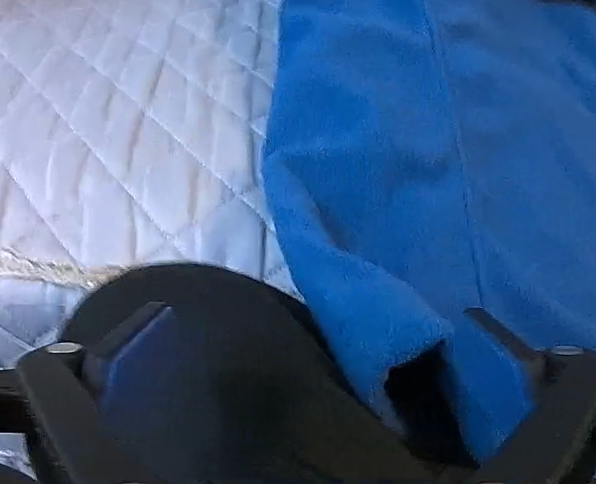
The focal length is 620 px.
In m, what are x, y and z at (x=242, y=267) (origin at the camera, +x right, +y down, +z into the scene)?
(-0.029, 0.013, 0.322)

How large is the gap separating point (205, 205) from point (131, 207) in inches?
1.61

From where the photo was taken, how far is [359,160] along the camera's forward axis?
13.36 inches

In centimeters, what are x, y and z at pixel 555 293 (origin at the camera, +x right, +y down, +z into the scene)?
(14.2, 3.1, 32.5)

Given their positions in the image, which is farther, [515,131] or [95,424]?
[515,131]

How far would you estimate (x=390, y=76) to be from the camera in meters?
0.38

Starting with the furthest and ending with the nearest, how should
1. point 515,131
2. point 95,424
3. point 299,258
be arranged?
point 515,131 > point 299,258 > point 95,424

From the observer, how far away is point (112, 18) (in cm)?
44.9

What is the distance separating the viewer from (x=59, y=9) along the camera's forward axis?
441 mm

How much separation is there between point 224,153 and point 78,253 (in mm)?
108

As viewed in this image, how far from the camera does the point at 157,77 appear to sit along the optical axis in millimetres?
404

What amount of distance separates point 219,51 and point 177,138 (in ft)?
0.36

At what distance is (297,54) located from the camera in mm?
388

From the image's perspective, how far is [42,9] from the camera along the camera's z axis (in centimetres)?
43.7

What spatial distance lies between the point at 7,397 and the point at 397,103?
0.31 metres

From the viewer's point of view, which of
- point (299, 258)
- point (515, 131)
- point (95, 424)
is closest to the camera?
point (95, 424)

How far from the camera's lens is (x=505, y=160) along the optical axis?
0.38 meters

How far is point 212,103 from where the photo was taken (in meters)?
0.40

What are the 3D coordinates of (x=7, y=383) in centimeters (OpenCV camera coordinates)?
(-4.7, 2.4, 9.2)

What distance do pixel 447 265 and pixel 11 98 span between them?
28.0cm

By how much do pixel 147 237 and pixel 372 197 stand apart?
122 mm
